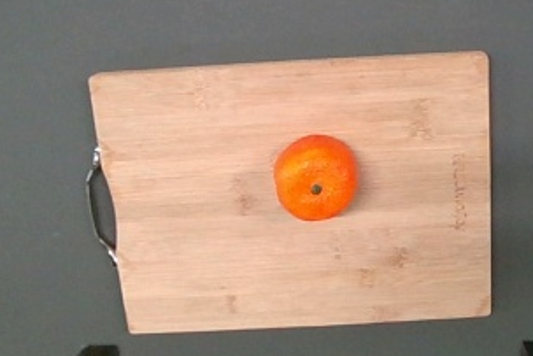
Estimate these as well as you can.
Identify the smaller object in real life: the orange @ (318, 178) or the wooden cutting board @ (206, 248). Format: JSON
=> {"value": "orange"}
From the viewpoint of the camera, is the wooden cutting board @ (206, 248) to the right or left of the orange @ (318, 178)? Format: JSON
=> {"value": "left"}
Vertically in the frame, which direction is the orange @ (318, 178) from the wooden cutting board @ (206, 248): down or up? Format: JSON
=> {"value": "up"}
